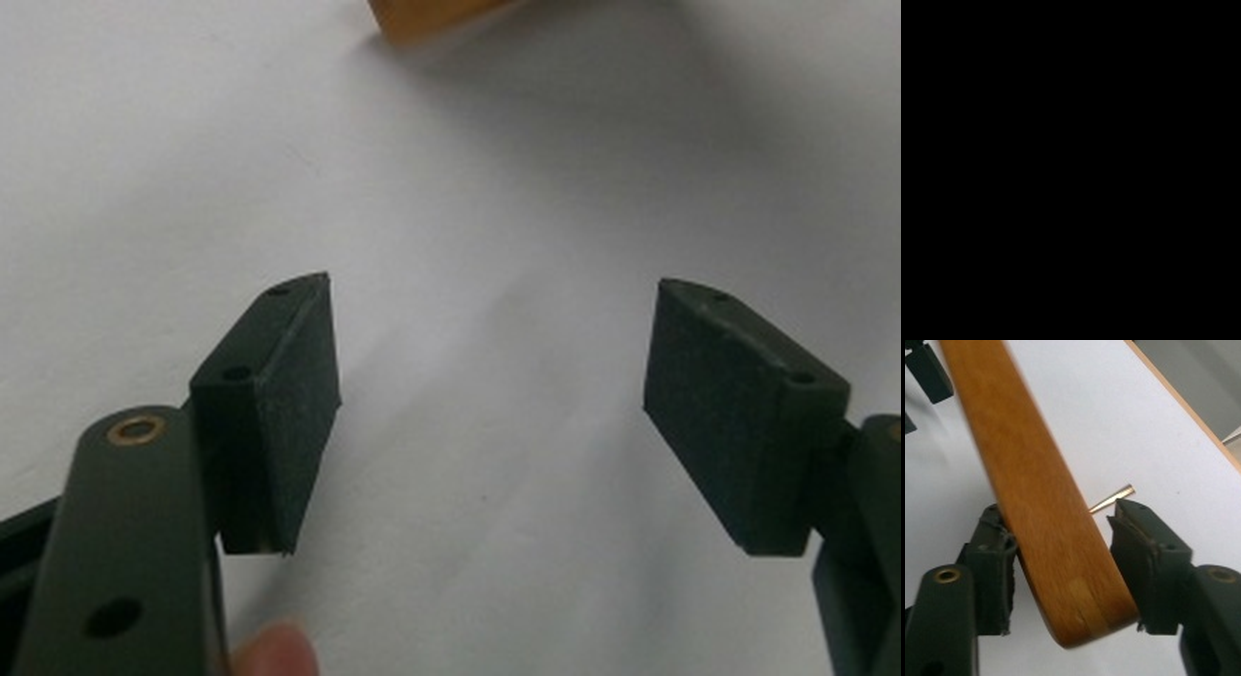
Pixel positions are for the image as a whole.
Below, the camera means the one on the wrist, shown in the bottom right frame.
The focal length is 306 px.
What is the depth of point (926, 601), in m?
0.062
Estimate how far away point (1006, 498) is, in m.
0.089
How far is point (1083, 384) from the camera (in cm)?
36.2
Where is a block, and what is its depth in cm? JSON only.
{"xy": [1030, 480], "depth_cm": 9.1}
